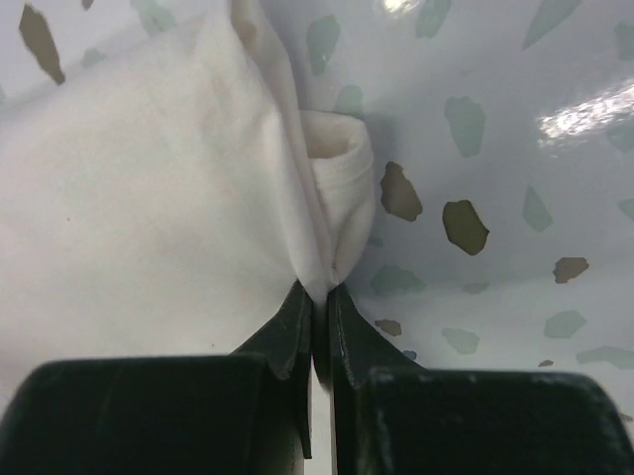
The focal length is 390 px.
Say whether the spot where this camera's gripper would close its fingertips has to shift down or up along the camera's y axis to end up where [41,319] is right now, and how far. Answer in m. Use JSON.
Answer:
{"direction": "down", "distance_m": 0.023}

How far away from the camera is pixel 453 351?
0.154 meters

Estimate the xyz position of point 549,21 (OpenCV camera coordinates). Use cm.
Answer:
(5.2, -5.1, 8.8)

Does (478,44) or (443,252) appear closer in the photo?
(478,44)

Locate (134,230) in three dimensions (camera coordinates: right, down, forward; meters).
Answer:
(-0.074, -0.005, 0.150)

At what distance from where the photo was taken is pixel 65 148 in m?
0.138

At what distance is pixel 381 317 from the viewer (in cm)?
15.5

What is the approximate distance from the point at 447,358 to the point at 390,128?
9.6cm

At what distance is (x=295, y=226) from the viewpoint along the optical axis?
0.121 metres

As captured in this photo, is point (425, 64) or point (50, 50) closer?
point (425, 64)

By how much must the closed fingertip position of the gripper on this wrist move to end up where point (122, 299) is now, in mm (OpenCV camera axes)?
(-91, 8, 28)

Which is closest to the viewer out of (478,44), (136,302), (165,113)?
(478,44)

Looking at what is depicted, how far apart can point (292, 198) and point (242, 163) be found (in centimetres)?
2.0

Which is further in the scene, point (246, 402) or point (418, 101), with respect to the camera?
point (418, 101)

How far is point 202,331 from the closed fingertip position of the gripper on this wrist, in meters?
0.063

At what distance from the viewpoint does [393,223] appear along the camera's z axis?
0.130 metres

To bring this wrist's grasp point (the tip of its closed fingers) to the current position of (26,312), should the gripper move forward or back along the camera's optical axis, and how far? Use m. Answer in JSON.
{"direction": "forward", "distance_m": 0.058}

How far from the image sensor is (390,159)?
11.8 cm

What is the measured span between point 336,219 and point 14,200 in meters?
0.143

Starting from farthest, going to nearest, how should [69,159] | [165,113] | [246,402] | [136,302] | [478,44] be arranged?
[136,302], [69,159], [165,113], [478,44], [246,402]

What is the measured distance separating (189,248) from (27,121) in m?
0.073

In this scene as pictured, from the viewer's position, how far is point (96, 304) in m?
0.187

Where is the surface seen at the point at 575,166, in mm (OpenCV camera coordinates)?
(67, -21, 104)

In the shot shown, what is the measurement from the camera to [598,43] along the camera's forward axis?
0.088 metres

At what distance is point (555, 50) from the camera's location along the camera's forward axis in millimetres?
91

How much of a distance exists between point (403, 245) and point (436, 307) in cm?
2.9

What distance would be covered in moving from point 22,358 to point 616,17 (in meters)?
0.314
